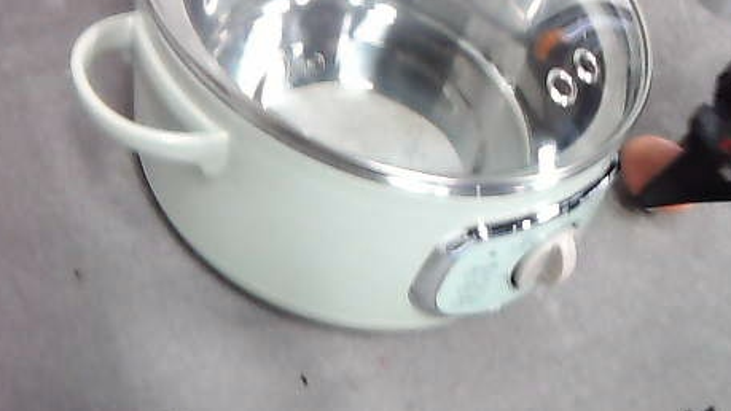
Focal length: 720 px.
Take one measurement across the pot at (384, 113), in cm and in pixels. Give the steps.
Real size ≈ 23.0 cm
Edges: (94, 120), (634, 120)
Size in pixels = 634 − 94 = 540 px
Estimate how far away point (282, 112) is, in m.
0.441
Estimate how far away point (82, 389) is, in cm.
33.8
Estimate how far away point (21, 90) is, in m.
0.411
